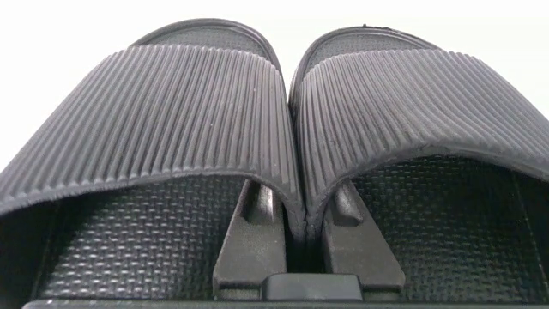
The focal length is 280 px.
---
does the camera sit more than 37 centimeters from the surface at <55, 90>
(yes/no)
no
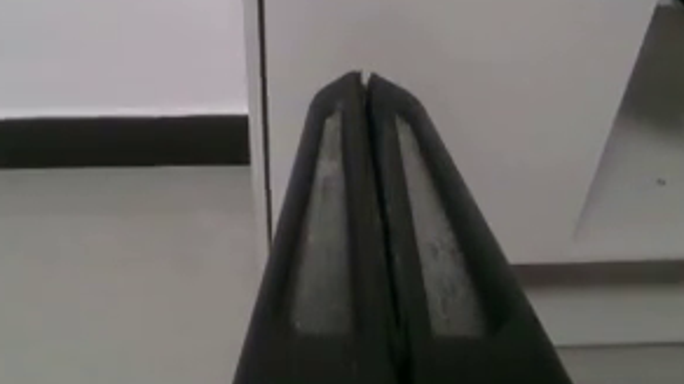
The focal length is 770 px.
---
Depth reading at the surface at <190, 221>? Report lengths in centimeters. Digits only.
69.9
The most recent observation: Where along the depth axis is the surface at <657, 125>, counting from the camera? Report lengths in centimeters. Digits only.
65.0
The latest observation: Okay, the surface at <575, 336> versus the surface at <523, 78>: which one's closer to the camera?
surface at <523, 78>
